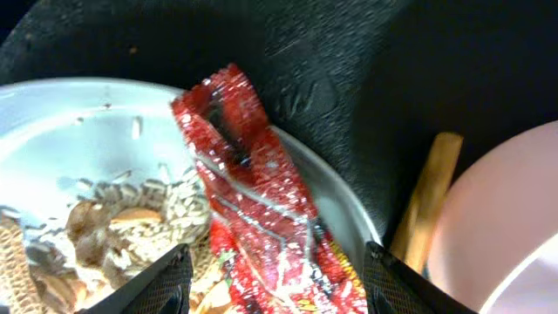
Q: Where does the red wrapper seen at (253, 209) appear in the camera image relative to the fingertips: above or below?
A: above
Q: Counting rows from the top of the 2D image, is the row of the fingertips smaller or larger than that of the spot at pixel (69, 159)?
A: larger
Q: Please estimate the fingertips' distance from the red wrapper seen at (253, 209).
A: roughly 2.3 cm
